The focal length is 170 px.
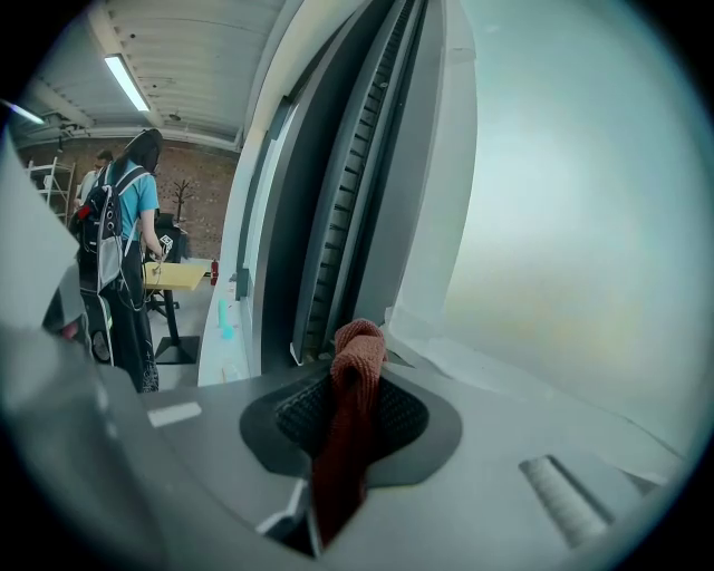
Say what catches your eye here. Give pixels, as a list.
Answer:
- long ceiling strip light (124, 81)
- red brick wall (205, 180)
- yellow tabletop (176, 274)

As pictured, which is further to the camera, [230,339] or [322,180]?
[230,339]

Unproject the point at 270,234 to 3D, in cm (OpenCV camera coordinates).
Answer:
(-7.3, -3.9, 13.0)

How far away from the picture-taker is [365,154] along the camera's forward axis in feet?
0.36

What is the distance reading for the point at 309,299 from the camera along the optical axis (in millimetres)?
127

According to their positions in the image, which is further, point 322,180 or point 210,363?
point 210,363

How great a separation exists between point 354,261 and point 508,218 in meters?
0.12

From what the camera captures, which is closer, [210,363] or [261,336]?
[261,336]

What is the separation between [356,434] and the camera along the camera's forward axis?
0.257ft

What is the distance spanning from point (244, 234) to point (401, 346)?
1.87 m

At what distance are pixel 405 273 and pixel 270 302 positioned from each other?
0.428 ft

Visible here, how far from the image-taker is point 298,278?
0.14 meters

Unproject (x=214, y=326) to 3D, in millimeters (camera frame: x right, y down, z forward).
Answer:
(-1139, 361, 1085)

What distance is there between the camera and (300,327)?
139 mm

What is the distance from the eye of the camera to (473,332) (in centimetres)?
11.2

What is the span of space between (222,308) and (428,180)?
1.52 metres

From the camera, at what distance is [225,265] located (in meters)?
2.02

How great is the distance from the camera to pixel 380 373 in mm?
78
